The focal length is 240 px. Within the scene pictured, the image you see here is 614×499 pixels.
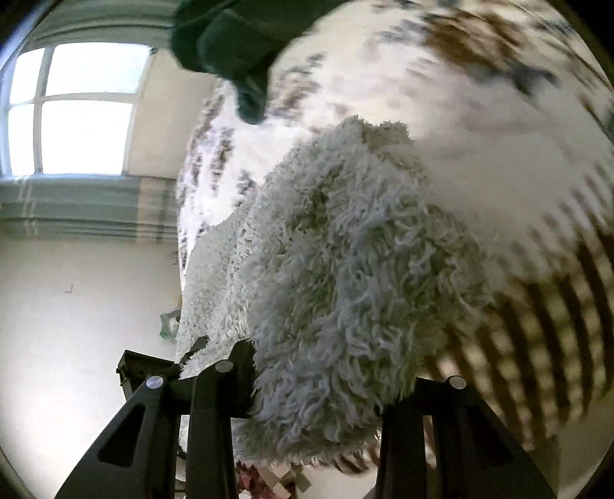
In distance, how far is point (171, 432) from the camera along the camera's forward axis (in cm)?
5.7

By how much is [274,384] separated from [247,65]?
2.756ft

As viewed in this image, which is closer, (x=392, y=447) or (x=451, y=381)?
(x=392, y=447)

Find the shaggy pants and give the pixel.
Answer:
(345, 269)

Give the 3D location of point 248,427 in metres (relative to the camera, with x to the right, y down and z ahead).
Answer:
(-0.024, 0.068, 0.077)

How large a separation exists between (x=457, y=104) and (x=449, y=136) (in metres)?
0.042

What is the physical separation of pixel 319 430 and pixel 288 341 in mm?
36

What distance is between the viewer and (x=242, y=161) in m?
0.634

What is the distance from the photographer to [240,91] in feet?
2.057

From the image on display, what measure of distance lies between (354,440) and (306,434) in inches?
0.77

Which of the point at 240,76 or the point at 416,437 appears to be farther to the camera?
the point at 240,76

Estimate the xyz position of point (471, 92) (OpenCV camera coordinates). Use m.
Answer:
(0.171, -0.173, 0.150)

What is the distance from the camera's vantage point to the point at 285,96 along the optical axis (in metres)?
0.468

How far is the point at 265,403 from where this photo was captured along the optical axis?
76 millimetres

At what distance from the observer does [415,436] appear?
51 mm

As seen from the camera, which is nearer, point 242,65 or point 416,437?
point 416,437

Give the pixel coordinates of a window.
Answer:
(77, 111)

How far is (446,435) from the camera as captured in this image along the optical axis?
5.3 cm

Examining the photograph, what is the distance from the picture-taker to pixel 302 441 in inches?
2.76
